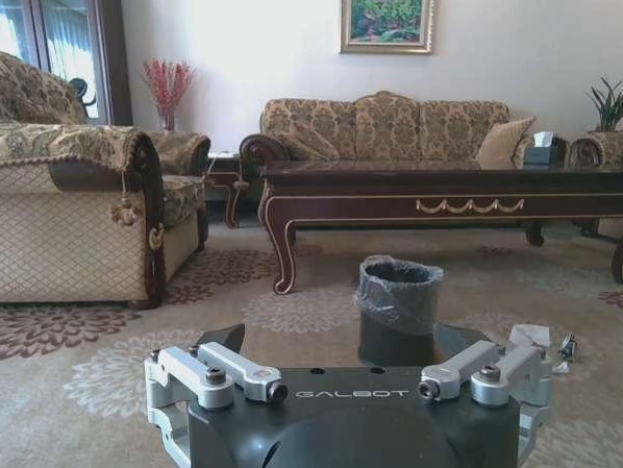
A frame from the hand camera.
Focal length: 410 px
Question: Tell me the distance from the viewpoint to the bin seen at (399,306).
Answer: approx. 1.05 m

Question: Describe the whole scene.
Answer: A gripper reaches over a patterned carpet toward a dark bin with a plastic liner, with some litter lying on the floor to its right. Behind it are a long dark wooden table with gold trim and ornate patterned seating. Red decorative stems in a vase and a gold-framed picture are also in view.

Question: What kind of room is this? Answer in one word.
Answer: Lounge

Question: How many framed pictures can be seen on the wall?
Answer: One

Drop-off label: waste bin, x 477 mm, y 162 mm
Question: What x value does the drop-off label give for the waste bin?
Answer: The label gives an x value of 477 mm.

